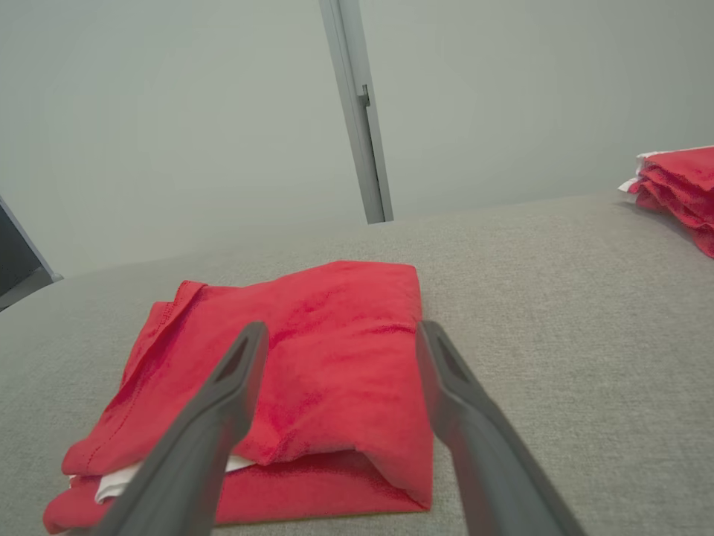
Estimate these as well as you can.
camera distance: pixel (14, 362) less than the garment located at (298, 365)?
nope

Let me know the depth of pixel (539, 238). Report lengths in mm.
~334 mm

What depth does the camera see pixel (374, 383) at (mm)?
~166 mm

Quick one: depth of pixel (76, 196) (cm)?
~90.4 cm

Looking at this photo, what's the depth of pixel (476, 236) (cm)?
~36.4 cm

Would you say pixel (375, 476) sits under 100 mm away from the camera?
nope

